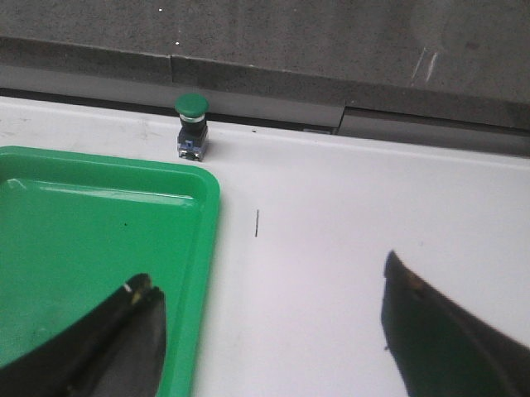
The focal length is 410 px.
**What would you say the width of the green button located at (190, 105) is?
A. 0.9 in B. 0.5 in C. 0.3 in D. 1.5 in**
D

